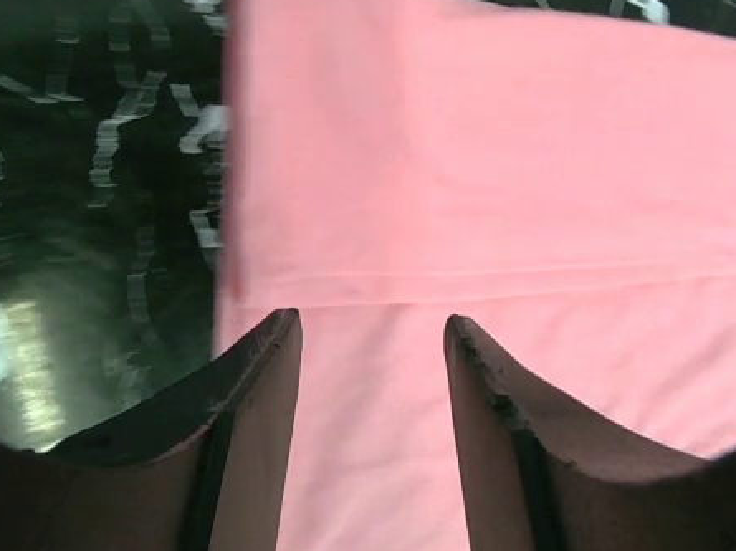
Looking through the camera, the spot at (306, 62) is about 226 mm away.
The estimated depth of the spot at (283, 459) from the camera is 132 mm.
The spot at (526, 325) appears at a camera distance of 275 mm.
